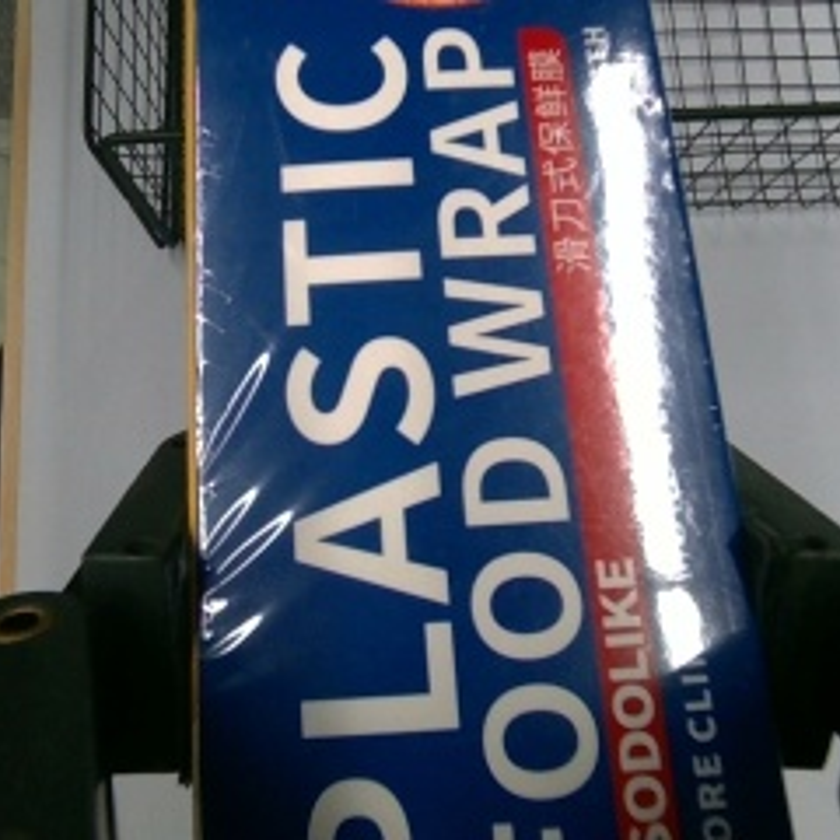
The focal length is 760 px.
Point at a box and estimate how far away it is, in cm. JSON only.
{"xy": [481, 663], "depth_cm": 6.1}
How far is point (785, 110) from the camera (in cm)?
20.9
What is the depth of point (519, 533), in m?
0.063
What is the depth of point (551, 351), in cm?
6.6
